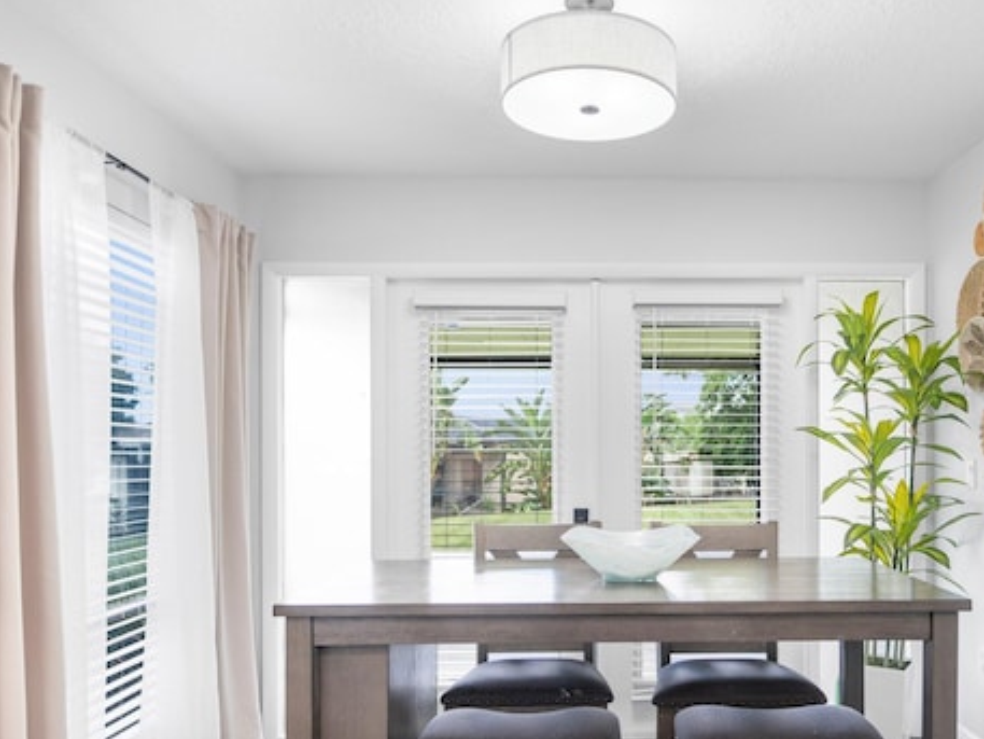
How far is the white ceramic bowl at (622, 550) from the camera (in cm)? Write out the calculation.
Endpoints: (561, 540), (699, 540)
True size ≈ 34.2 cm
Size in the image = 699 - 561 = 138 px
Focal length ≈ 840 px
Distance from the camera = focal length × true size / size in the image = 840 × 34.2 / 138 = 208.2 cm
